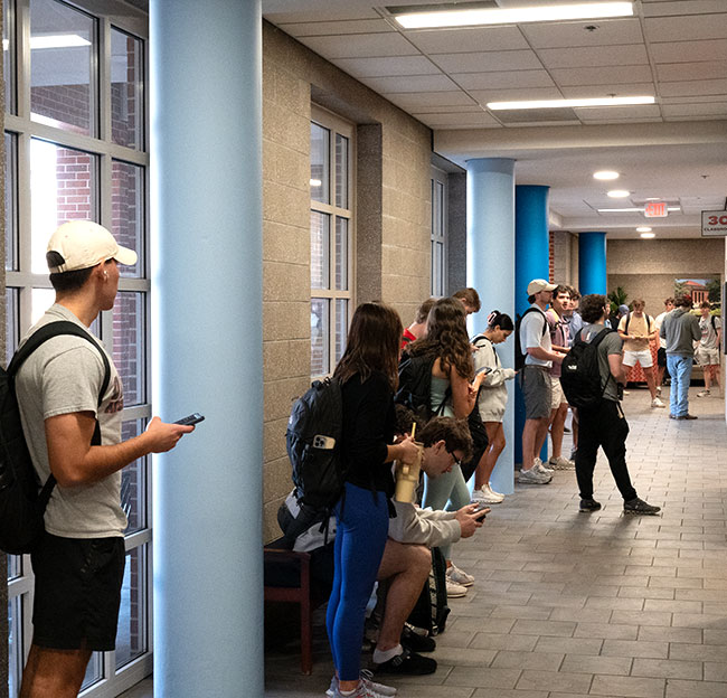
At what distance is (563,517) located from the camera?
814 cm

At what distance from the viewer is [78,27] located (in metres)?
4.12

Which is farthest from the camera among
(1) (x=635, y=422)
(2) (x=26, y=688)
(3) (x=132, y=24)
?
(1) (x=635, y=422)

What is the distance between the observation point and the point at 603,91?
24.2 ft

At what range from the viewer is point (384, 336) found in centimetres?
407

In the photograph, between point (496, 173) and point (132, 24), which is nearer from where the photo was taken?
point (132, 24)

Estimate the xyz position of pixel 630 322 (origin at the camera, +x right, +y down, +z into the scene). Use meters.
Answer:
(4.10, -0.40, 16.95)

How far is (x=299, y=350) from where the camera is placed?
5898mm

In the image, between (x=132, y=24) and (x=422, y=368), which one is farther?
(x=422, y=368)

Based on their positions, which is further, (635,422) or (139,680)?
(635,422)

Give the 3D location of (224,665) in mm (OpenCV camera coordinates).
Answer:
(-490, 1113, 3881)

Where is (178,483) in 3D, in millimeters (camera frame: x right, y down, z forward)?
(-645, 469, 3838)

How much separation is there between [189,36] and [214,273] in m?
0.81

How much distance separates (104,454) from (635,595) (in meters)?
4.04

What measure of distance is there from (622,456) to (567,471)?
105 inches

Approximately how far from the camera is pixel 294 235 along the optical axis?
579 centimetres

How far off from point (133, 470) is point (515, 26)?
9.71 ft

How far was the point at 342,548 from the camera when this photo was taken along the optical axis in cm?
406

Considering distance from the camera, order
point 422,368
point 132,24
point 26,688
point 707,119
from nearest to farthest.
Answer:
1. point 26,688
2. point 132,24
3. point 422,368
4. point 707,119

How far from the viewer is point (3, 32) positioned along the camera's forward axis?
3.58 meters

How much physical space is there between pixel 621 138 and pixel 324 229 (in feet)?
9.97

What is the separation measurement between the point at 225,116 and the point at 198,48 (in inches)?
9.6

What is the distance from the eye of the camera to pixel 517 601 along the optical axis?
581 centimetres
